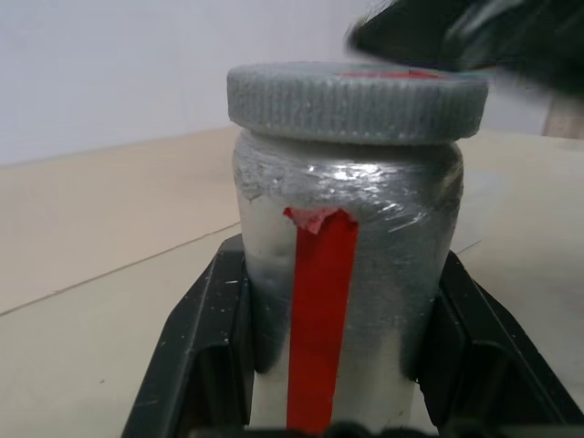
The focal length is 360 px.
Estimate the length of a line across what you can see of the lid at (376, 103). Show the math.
Physical size ≈ 4.3 cm
Edges: (227, 97), (483, 108)
Size in pixels = sqrt((483 - 227)^2 + (108 - 97)^2) = 256 px
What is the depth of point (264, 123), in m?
0.058
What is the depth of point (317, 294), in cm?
6.1
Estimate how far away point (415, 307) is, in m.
0.065
